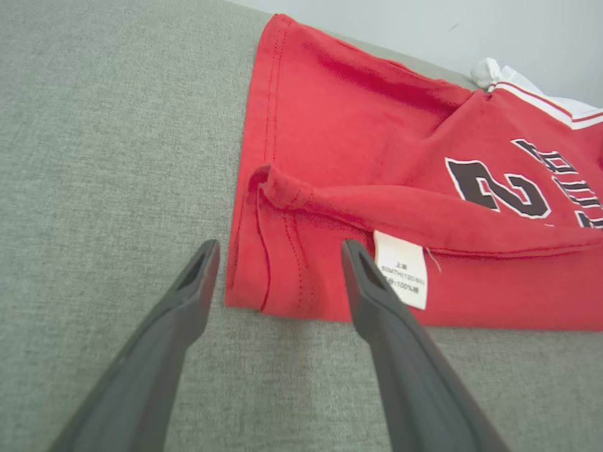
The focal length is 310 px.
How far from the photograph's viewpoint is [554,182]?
0.224 meters

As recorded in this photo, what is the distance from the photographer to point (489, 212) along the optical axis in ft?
0.528

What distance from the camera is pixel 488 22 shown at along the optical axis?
45.6cm

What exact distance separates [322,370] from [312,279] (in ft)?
0.110

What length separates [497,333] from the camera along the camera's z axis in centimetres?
15.3

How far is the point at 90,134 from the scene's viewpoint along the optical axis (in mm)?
130

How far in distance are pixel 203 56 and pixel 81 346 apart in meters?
0.175

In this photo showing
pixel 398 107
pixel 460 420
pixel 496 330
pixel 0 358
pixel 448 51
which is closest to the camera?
pixel 460 420

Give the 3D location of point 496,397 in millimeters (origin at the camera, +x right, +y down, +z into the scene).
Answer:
(84, 74, 138)

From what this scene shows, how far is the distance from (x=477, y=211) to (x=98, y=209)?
172mm

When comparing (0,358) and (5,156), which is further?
(5,156)

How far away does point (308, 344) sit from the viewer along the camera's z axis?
0.119 metres

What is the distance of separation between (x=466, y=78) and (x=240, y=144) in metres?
0.311

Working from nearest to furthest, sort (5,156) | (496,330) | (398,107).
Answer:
(5,156) < (496,330) < (398,107)

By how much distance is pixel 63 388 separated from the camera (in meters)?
0.088

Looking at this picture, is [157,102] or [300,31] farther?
[300,31]

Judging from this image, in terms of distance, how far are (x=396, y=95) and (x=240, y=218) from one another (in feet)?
0.526

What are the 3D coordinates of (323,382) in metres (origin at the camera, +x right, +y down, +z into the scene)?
(0.008, 0.058, 0.115)

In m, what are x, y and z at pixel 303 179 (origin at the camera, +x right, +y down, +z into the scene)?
(0.000, -0.023, 0.154)

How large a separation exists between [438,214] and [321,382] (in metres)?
0.089

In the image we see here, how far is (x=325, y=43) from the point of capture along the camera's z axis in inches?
8.18

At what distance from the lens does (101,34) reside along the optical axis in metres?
0.169
